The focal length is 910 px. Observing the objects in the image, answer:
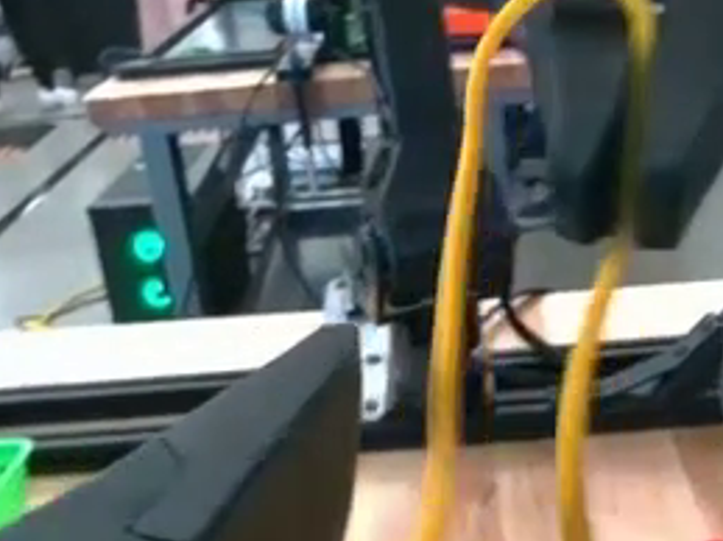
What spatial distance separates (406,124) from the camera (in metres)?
0.472

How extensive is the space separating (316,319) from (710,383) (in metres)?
0.297

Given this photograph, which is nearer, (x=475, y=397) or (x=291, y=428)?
(x=291, y=428)

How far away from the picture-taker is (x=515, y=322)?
0.532 m

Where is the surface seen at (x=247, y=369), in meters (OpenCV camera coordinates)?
(-0.072, 0.064, 0.612)

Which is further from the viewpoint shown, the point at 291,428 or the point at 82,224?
the point at 82,224

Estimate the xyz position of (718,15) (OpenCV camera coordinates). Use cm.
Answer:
(3.3, -2.3, 7.8)

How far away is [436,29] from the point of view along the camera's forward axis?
18.22 inches

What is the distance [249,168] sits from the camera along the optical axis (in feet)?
8.770

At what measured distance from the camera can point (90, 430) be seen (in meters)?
0.577

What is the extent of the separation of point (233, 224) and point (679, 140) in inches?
85.14

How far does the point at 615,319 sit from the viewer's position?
0.626 m

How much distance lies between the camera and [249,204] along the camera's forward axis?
2.556 metres

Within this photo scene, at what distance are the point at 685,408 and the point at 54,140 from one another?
4.340 m

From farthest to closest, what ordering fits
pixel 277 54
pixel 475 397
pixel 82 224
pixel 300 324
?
1. pixel 82 224
2. pixel 277 54
3. pixel 300 324
4. pixel 475 397

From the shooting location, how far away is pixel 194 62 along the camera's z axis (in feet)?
5.387

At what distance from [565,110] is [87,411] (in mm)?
568
